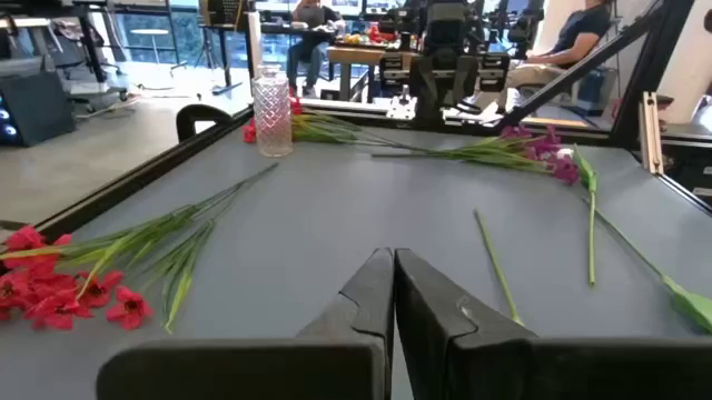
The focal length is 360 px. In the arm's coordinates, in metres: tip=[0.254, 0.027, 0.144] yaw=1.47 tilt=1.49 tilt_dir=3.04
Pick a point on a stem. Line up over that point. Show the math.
Stem: pixel (481, 222)
Where the gripper would land: below the picture
Gap right in the picture ≈ 0.138 m
Gap up in the picture ≈ 0.285 m
Picture right, in the arm's axes = (cos(yaw), sin(yaw)) = (cos(1.47), sin(1.47)) = (0.101, 0.995)
Picture up, in the arm's axes = (-sin(yaw), cos(yaw)) = (-0.995, 0.101)
Move = gap right · picture right + gap up · picture up = 0.138 · (0.101, 0.995) + 0.285 · (-0.995, 0.101) = (-0.270, 0.166) m
New position = tip + move = (0.254, 0.027) + (-0.270, 0.166) = (-0.016, 0.193) m
Length of the move = √((-0.270)² + 0.166²) = 0.317 m
Already lined up (within 0.02 m)? 0.317 ≥ 0.02, so no
